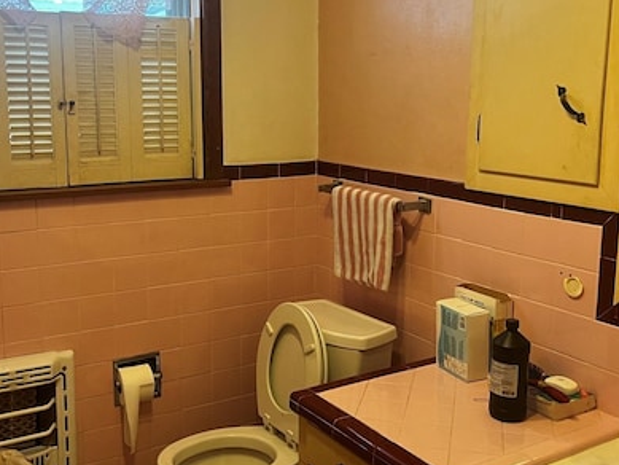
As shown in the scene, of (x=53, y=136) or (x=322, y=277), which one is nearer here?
(x=53, y=136)

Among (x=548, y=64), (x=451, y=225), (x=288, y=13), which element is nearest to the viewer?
(x=548, y=64)

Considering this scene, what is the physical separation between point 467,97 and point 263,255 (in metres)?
0.99

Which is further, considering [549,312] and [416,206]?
[416,206]

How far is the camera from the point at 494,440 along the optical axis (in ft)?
5.49

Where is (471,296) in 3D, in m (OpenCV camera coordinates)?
(0.44, 0.18, 2.06)

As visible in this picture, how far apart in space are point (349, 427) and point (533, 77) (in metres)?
0.98

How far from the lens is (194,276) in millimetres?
2620

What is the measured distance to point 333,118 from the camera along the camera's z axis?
2.70 metres

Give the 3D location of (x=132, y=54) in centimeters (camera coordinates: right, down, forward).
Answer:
(-56, -57, 240)

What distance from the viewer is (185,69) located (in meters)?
2.50

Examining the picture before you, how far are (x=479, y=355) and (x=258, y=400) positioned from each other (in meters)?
0.90

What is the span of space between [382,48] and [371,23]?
11 cm

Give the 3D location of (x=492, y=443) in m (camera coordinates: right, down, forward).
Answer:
(0.40, 0.46, 1.66)

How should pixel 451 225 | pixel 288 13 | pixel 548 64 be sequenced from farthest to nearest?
pixel 288 13
pixel 451 225
pixel 548 64

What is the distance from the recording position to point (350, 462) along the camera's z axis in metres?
1.75

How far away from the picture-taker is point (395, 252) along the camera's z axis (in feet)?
7.89

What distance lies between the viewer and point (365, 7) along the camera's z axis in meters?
2.49

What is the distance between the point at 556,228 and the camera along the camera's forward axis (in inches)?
74.6

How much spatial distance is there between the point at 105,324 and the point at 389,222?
984mm

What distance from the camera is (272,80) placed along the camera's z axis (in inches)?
105

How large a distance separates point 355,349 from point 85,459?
989mm

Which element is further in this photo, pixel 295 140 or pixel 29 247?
pixel 295 140
